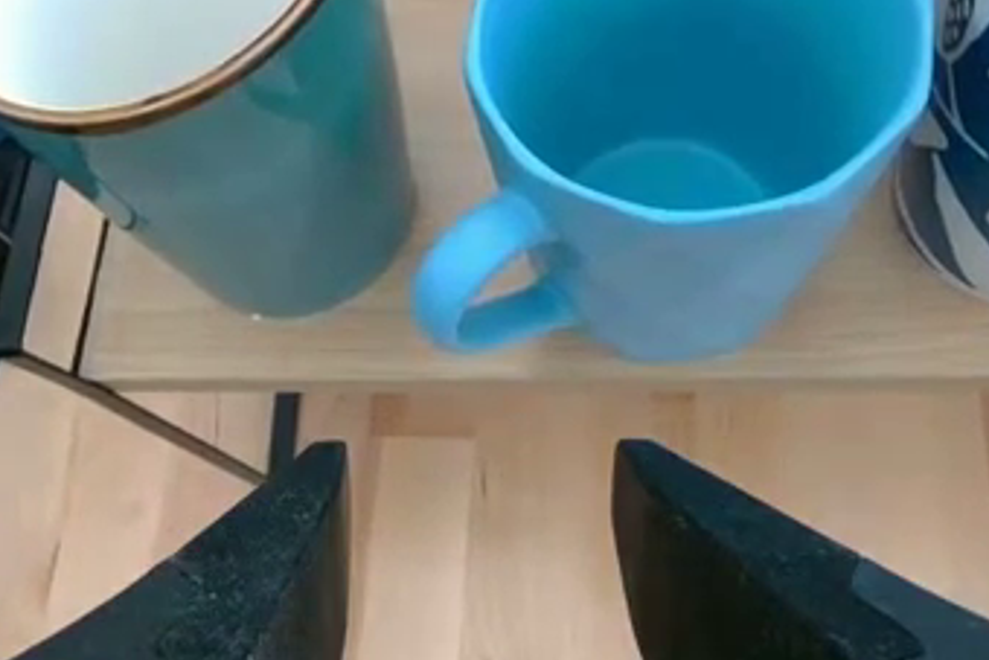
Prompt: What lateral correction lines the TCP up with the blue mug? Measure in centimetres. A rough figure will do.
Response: Maybe 7 cm right.

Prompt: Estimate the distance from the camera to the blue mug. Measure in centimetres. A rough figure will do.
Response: Roughly 27 cm.

